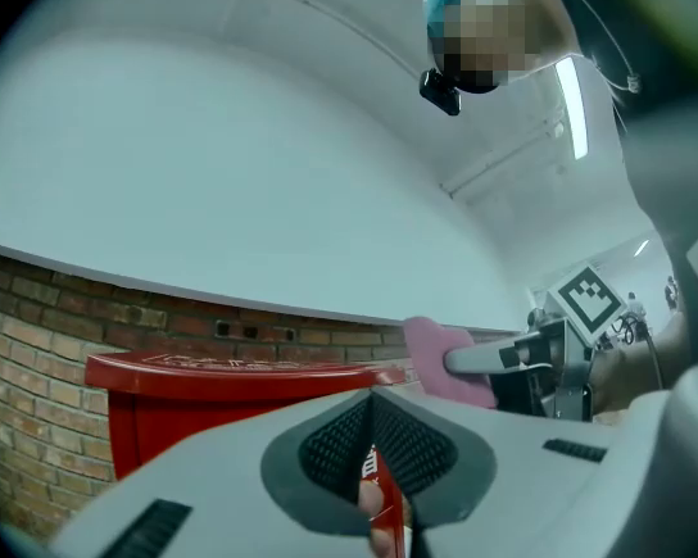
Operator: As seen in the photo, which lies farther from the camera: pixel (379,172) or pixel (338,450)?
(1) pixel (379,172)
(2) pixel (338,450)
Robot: 1
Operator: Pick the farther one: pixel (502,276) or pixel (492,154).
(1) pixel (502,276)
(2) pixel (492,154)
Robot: 1
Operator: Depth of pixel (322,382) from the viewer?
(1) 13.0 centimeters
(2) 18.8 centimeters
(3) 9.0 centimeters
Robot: 2
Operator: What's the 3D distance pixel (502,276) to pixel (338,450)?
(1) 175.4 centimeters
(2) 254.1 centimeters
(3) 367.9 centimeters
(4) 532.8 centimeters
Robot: 2
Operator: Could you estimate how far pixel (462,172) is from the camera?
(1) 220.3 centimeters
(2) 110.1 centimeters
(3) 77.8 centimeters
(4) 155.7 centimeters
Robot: 4
